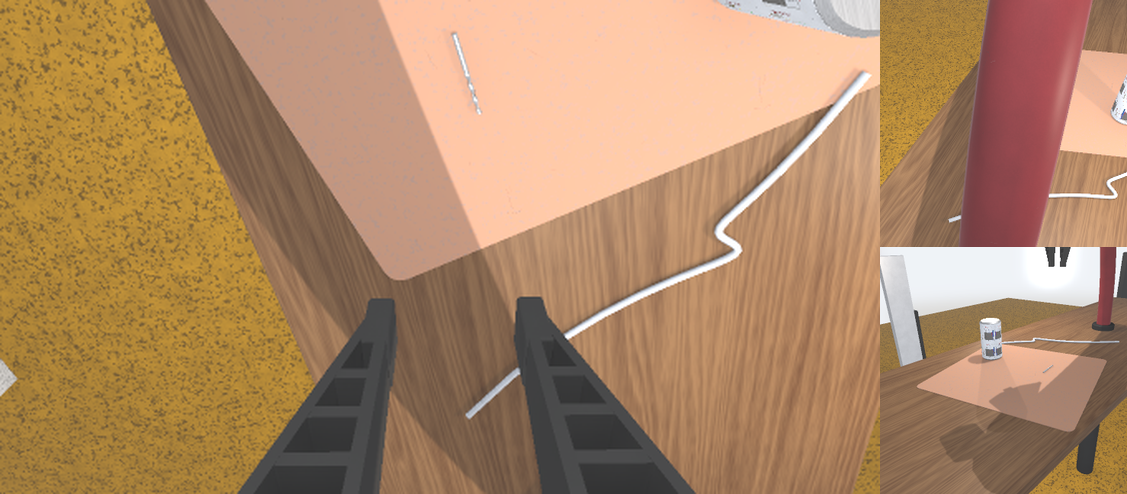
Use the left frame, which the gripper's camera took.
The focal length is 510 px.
Left/right offset of the drill bit with respect to the end effector? Reply in plain English.

Probably 0.5 inches to the right.

remaining TCP advance to the drill bit? Reply in plain English.

Approx. 10.6 inches.

In the image, to point at the drill bit, up or down for the end effector? Reply in plain English.

Move the hand up.

